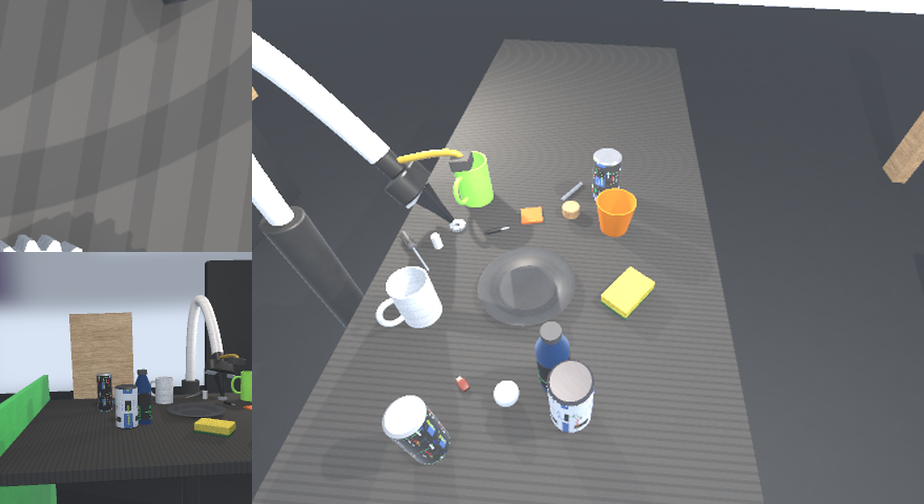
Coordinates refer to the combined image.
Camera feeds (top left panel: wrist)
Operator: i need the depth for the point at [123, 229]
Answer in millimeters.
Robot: 148
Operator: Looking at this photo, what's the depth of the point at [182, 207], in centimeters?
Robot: 15.3
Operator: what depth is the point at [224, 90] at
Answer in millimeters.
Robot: 157
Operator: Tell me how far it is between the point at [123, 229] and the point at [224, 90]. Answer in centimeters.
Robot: 3.7
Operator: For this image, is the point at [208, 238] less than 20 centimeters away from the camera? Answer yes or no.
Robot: yes
